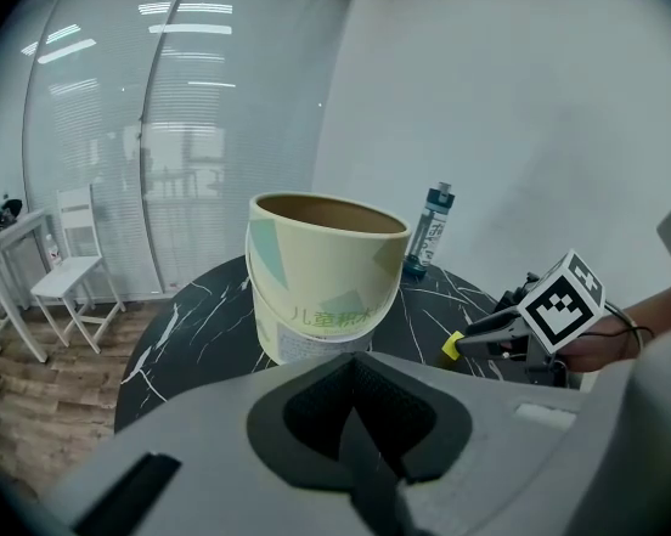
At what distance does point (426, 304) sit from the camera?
0.379 meters

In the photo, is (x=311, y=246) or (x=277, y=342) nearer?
(x=311, y=246)

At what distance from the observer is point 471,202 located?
1.783 ft

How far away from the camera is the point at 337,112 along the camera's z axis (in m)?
0.986

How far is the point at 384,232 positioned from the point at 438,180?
23.98 inches

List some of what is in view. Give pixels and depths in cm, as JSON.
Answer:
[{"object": "container", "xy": [325, 274], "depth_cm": 13.7}]

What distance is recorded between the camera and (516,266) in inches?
17.30

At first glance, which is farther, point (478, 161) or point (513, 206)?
point (478, 161)

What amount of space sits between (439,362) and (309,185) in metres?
1.244

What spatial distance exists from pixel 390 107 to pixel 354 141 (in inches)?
12.03

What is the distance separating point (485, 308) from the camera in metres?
0.394

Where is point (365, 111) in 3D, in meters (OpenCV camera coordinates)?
(0.157, -0.923, 0.863)

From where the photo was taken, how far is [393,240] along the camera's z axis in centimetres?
13.9

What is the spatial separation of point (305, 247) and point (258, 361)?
18.0cm

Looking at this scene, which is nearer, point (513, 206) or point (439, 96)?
point (513, 206)

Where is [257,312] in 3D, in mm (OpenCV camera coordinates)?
(-89, 51, 201)

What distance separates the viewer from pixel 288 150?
1026mm

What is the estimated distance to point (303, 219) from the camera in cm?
27.6
